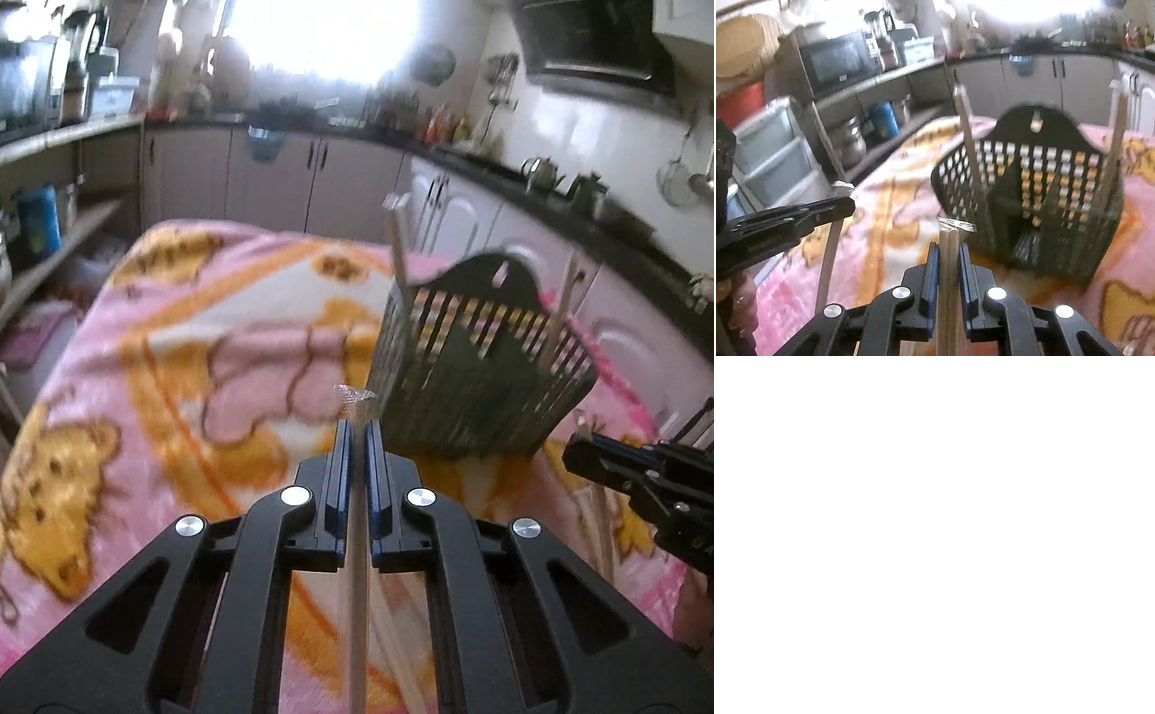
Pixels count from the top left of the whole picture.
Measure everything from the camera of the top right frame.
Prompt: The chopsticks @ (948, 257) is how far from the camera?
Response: Approx. 10.8 centimeters

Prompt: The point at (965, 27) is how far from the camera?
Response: Approx. 176.5 centimeters

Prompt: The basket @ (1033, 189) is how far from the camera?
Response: Approx. 23.8 centimeters

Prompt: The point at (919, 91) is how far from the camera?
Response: Approx. 185.8 centimeters

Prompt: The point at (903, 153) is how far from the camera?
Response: Approx. 59.8 centimeters

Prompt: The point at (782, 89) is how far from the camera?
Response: Approx. 80.6 centimeters

